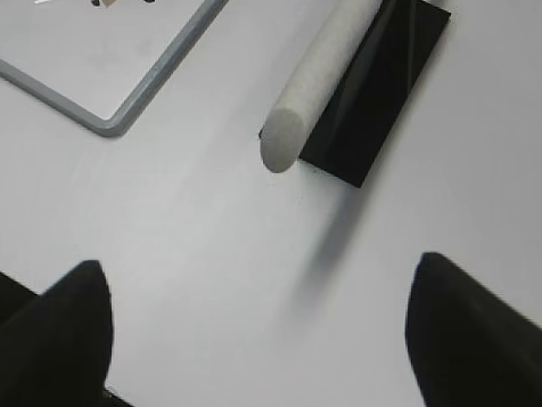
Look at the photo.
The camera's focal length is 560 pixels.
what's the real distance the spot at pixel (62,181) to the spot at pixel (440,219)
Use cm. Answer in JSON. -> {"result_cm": 25.4}
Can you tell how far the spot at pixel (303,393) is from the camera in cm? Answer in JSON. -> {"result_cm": 33.9}
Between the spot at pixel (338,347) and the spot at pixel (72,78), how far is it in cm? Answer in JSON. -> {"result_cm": 25.8}
